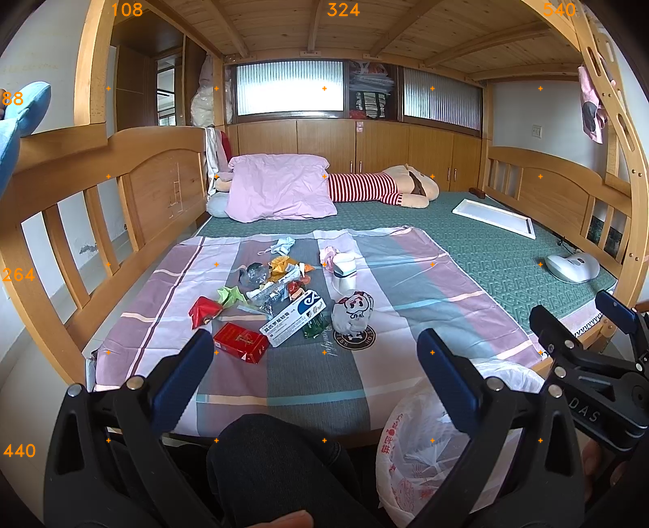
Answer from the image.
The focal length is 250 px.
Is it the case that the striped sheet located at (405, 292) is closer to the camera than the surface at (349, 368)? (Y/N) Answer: N
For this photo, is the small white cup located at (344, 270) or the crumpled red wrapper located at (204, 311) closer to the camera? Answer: the crumpled red wrapper
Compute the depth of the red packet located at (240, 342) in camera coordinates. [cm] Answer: approximately 42.0 cm
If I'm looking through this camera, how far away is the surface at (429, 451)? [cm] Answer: approximately 24.5 cm
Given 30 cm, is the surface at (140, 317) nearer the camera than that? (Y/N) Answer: N
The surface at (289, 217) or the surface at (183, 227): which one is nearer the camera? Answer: the surface at (183, 227)
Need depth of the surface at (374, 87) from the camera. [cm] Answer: approximately 145.5 cm
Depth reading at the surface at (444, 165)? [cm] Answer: approximately 156.3 cm
